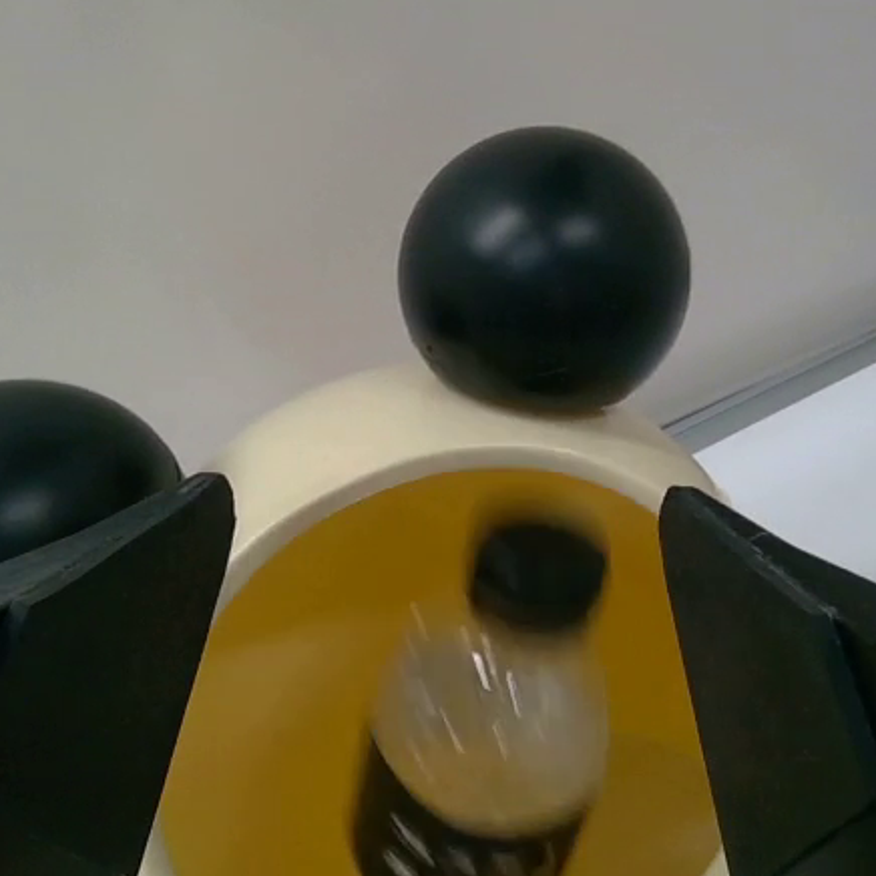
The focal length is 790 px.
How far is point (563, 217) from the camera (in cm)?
17.9
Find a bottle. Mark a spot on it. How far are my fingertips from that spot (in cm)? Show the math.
Where the fingertips would meet: at (441, 503), depth ≈ 14.9 cm
Bottle: at (489, 724), depth ≈ 21.5 cm
Forward = object depth − fingertip depth = 21.5 − 14.9 = 6.6 cm
Right of the fingertips ≈ 1.0 cm
Down from the fingertips ≈ 6.8 cm
Distance = √(forward² + right² + down²) = √(6.6² + 1.0² + 6.8²) = 9.5 cm
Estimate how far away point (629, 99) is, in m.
0.484
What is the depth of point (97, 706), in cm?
10.0
